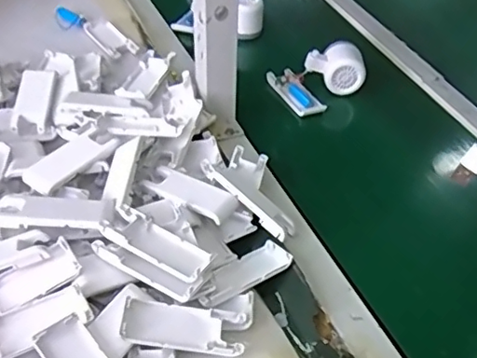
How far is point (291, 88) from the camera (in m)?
0.750
